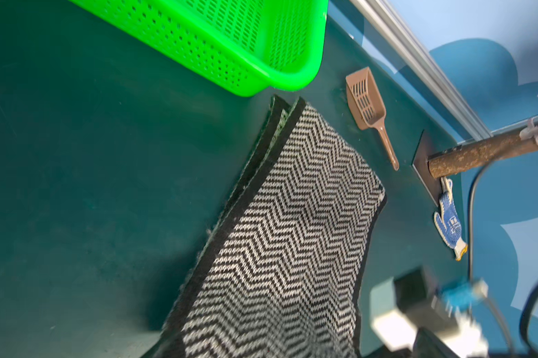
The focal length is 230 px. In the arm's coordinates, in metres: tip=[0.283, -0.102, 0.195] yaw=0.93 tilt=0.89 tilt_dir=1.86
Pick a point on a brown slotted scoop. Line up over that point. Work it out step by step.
Brown slotted scoop: at (365, 100)
Going straight down, the gripper lands at: (197, 279)
Error right in the picture ~ 0.277 m
Error up in the picture ~ 0.285 m
Picture right, in the arm's axes = (cos(yaw), sin(yaw)) = (cos(0.93), sin(0.93)) = (0.598, 0.802)
Picture up, in the arm's axes = (-sin(yaw), cos(yaw)) = (-0.802, 0.598)
Move = error right * picture right + error up * picture up = 0.277 * (0.598, 0.802) + 0.285 * (-0.802, 0.598) = (-0.063, 0.393) m
Target = tip + move = (0.283, -0.102) + (-0.063, 0.393) = (0.220, 0.291) m
Length of the move = sqrt((-0.063)**2 + 0.393**2) = 0.398 m
Lined up before moving (within 0.02 m)? 0.398 >= 0.02, so no
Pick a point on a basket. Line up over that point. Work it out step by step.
Basket: at (243, 30)
Going straight down, the gripper lands at: (197, 279)
Error right in the picture ~ 0.030 m
Error up in the picture ~ 0.284 m
Picture right, in the arm's axes = (cos(yaw), sin(yaw)) = (cos(0.93), sin(0.93)) = (0.598, 0.802)
Picture up, in the arm's axes = (-sin(yaw), cos(yaw)) = (-0.802, 0.598)
Move = error right * picture right + error up * picture up = 0.030 * (0.598, 0.802) + 0.284 * (-0.802, 0.598) = (-0.210, 0.194) m
Target = tip + move = (0.283, -0.102) + (-0.210, 0.194) = (0.073, 0.092) m
Length of the move = sqrt((-0.210)**2 + 0.194**2) = 0.286 m
Lined up before moving (within 0.02 m)? 0.286 >= 0.02, so no
